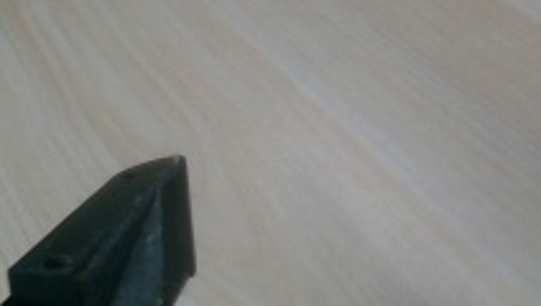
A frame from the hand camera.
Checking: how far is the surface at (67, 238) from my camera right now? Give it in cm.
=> 7.5 centimetres
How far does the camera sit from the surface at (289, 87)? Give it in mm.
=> 193 millimetres
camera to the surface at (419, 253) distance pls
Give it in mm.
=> 150 millimetres
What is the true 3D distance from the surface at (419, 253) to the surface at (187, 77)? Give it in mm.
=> 105 millimetres
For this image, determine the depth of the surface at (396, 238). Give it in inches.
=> 6.1 inches
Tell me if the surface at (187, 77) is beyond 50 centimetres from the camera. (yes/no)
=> no
